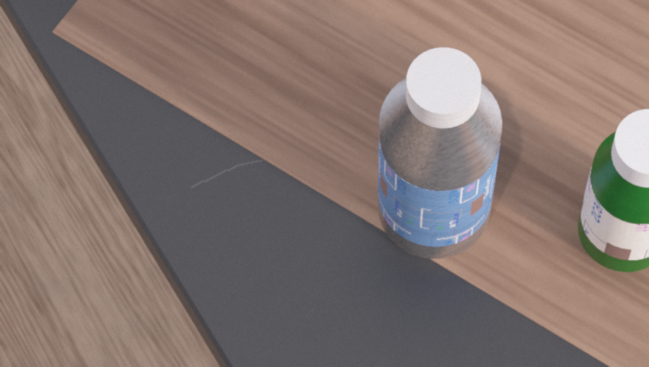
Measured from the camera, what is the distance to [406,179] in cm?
82.5

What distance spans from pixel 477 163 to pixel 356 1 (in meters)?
0.165

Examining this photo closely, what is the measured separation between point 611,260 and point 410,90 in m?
0.151

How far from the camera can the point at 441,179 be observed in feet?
2.670

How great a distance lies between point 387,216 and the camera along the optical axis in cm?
87.9

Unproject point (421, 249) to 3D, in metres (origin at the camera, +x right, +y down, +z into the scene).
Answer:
(0.044, 0.030, 0.886)

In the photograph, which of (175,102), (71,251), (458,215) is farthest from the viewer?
(71,251)

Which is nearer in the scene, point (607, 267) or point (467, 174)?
point (467, 174)

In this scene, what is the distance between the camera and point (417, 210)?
848 millimetres

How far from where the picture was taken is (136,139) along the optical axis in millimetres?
923

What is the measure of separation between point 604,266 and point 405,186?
0.380 ft

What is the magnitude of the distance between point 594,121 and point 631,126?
105mm

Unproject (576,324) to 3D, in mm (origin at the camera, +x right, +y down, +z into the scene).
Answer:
(113, 63, 880)

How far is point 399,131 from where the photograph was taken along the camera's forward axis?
2.656 ft

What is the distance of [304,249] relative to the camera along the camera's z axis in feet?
2.946

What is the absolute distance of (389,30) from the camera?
0.943m

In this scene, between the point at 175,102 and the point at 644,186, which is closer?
the point at 644,186
